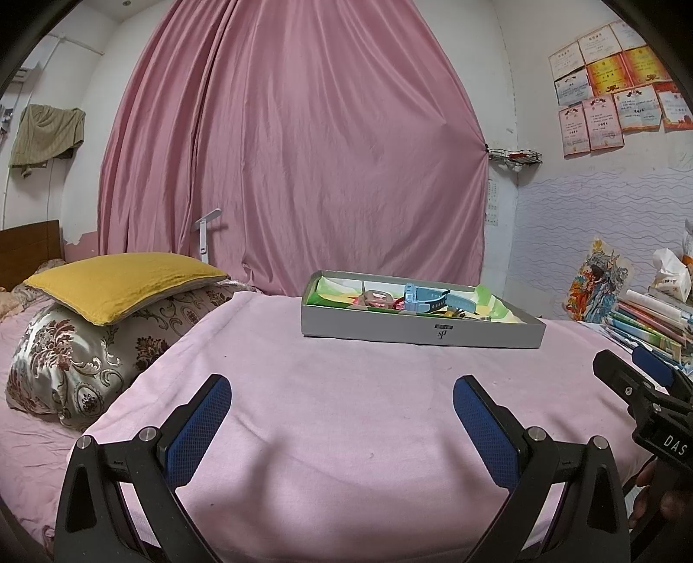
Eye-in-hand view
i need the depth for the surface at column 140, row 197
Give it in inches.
Approximately 48.8 inches.
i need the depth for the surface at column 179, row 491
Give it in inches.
Approximately 3.7 inches.
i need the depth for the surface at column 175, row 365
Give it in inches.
Approximately 8.0 inches.
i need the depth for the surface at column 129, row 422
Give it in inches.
Approximately 4.9 inches.
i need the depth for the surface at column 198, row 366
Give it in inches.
Approximately 8.3 inches.
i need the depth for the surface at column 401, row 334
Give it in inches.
Approximately 11.7 inches.
